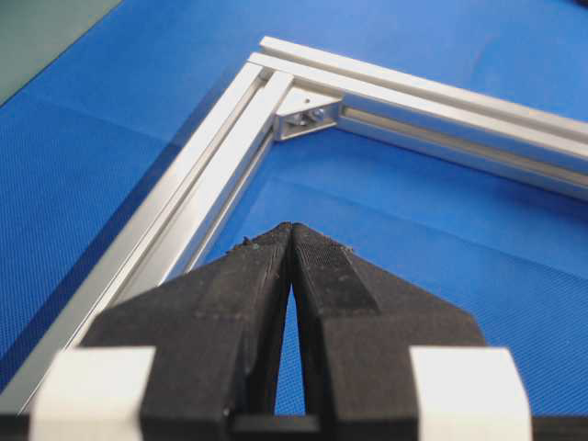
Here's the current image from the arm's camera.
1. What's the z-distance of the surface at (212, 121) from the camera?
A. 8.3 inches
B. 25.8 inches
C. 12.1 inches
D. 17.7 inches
C
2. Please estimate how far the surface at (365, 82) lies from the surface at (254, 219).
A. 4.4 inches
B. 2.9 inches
A
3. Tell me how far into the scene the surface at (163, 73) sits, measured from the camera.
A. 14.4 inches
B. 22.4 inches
A
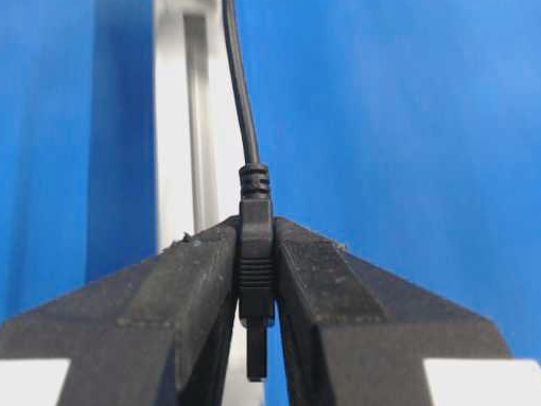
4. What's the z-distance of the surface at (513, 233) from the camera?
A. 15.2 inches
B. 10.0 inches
B
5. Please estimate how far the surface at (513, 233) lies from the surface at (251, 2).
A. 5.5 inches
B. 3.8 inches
A
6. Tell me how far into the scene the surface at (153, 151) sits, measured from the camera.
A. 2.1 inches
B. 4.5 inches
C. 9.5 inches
C
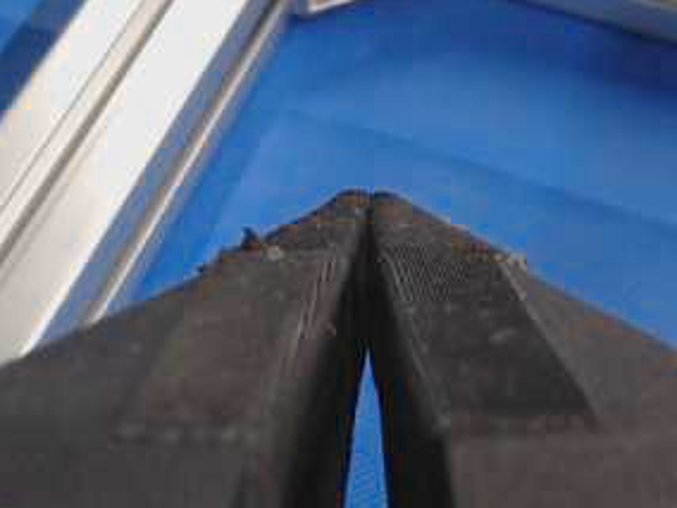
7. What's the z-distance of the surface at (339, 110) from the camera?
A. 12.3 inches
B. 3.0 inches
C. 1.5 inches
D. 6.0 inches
A
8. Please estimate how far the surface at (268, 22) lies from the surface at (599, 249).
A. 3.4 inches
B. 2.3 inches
A
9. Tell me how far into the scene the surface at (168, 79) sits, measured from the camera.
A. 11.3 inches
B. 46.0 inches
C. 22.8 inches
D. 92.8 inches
A
